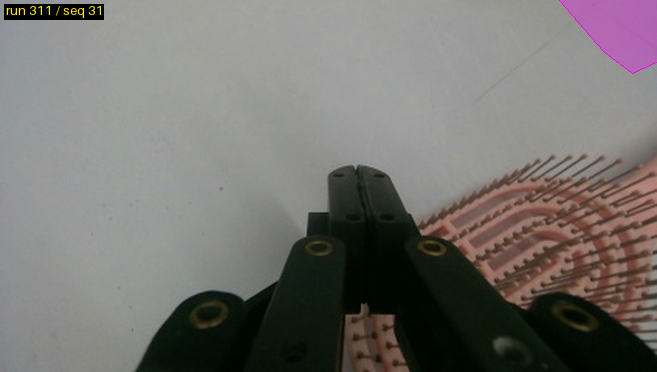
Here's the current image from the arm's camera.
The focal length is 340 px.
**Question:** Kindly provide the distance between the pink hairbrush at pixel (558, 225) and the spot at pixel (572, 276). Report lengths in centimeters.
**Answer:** 2.2 cm.

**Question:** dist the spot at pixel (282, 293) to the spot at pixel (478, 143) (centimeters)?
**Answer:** 13.1 cm.

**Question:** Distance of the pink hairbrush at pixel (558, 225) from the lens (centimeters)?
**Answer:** 14.4 cm.

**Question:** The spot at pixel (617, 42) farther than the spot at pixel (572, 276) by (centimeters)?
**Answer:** 6.9 cm.

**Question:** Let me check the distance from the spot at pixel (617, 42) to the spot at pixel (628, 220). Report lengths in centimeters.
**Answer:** 12.2 cm.

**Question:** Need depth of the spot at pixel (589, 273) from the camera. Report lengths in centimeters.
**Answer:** 13.7 cm.

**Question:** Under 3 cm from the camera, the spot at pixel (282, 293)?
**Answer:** Nope.

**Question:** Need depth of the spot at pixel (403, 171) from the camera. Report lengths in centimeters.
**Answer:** 14.6 cm.

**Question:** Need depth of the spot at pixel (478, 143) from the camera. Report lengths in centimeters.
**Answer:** 15.7 cm.

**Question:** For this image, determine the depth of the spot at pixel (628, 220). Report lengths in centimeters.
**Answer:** 14.9 cm.

